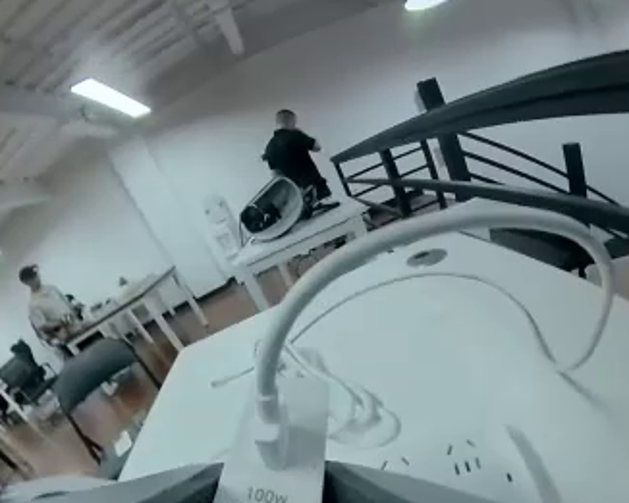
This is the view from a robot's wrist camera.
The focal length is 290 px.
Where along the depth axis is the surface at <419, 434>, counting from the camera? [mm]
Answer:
185 mm.
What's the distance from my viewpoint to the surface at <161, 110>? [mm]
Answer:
3325 mm.
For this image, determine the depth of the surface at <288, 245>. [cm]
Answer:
114.2 cm.
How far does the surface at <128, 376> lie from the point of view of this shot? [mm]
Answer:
2687 mm.
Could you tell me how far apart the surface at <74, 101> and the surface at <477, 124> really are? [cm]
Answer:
346.4 cm.
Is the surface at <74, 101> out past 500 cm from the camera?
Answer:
No.
